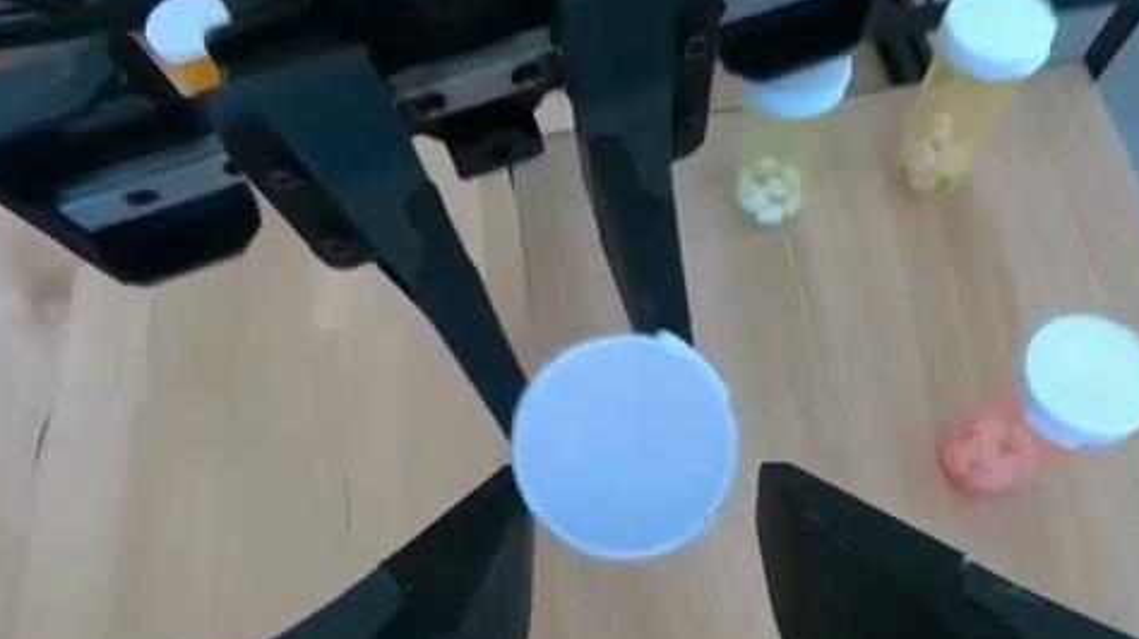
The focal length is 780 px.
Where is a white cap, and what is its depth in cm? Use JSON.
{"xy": [623, 436], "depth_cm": 8.2}
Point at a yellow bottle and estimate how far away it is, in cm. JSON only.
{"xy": [794, 99], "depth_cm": 19.3}
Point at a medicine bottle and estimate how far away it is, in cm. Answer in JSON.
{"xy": [1082, 399], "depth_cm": 15.3}
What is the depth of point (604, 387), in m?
0.083
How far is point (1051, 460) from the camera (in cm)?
20.5
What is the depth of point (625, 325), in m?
0.236
